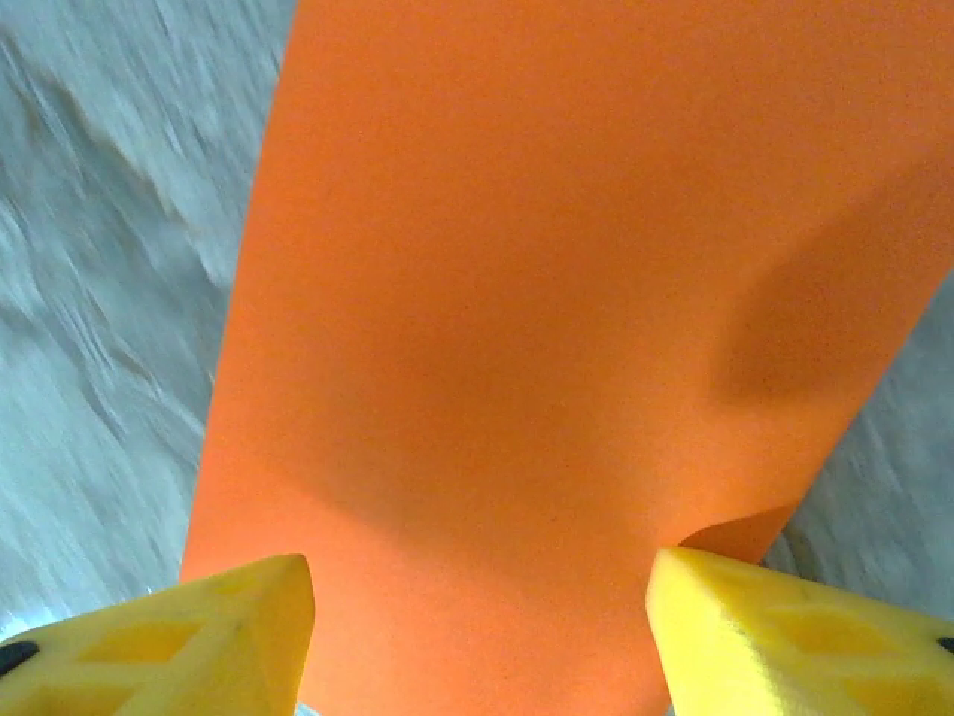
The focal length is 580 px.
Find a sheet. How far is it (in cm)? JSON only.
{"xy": [567, 299], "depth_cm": 8.7}
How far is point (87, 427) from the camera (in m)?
0.137
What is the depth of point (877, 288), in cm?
7.4
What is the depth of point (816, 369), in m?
0.078
